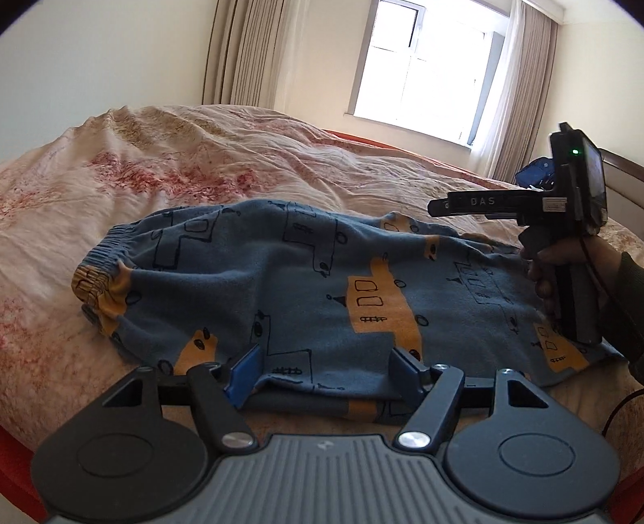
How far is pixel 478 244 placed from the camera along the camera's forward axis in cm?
27.2

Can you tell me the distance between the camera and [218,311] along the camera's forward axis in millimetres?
146

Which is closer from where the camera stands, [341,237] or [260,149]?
[341,237]

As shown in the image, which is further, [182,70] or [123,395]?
[182,70]

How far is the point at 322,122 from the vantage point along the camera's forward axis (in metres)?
2.536

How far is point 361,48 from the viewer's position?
2178 mm

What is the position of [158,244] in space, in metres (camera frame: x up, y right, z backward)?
(0.011, -0.097, -0.160)

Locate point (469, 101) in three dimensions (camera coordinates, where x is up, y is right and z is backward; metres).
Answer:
(1.923, 1.721, -2.877)

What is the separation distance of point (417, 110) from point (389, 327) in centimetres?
346.0

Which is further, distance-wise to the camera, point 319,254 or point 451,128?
point 451,128

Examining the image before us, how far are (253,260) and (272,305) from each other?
0.101 feet

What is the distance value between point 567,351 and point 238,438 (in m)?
0.253

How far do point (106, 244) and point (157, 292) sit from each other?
0.201 ft

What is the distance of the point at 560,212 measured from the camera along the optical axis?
0.620 ft

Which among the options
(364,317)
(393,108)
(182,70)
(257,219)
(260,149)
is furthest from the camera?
(393,108)

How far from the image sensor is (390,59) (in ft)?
8.882

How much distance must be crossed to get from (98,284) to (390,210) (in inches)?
11.75

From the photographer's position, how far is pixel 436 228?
29.7 cm

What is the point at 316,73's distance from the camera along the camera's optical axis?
90.78 inches

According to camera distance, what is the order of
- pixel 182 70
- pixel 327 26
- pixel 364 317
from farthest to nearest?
pixel 327 26 → pixel 182 70 → pixel 364 317

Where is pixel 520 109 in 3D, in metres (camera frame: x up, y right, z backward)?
(1.482, 1.869, -2.129)

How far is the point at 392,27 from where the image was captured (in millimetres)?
2528

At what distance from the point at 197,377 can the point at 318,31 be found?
2.893 metres
